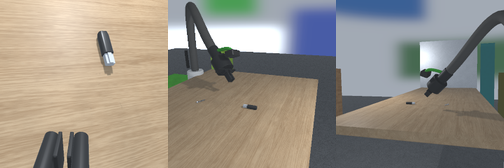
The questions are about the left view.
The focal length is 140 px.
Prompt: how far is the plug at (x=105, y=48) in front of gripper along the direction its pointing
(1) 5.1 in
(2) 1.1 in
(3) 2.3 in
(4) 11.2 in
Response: (1)

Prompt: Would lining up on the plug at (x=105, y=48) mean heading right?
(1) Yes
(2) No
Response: (1)

